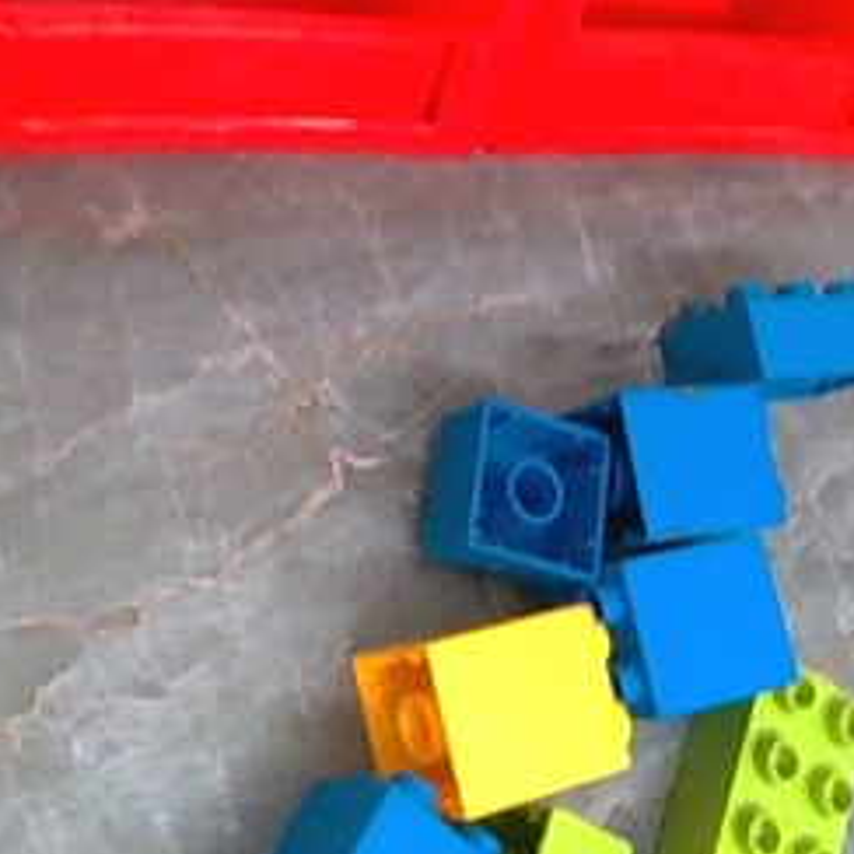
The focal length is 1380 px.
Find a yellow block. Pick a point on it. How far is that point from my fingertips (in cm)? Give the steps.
Where the fingertips would meet: pixel (301, 807), depth: about 9.4 cm
Yellow block: pixel (509, 708), depth: about 25.6 cm
Ahead = object depth - fingertip depth = 25.6 - 9.4 = 16.2 cm
Right of the fingertips: about 4.1 cm
Down from the fingertips: about 4.2 cm
Distance = sqrt(ahead^2 + right^2 + down^2) = sqrt(16.2^2 + 4.1^2 + 4.2^2) = 17.2 cm
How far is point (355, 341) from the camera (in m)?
0.302
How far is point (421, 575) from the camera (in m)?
0.292
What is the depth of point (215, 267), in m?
0.293
